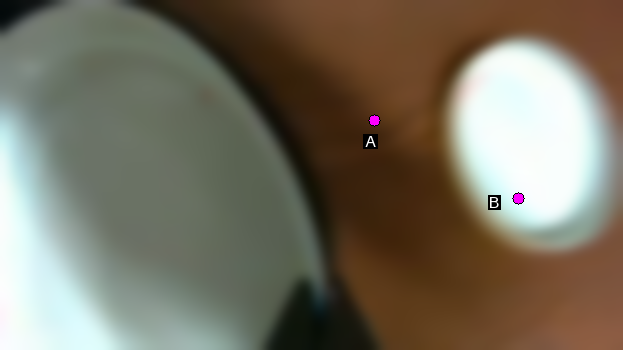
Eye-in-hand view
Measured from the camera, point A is 29.5 cm away.
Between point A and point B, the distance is 15.0 cm.
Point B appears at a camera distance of 33.7 cm.
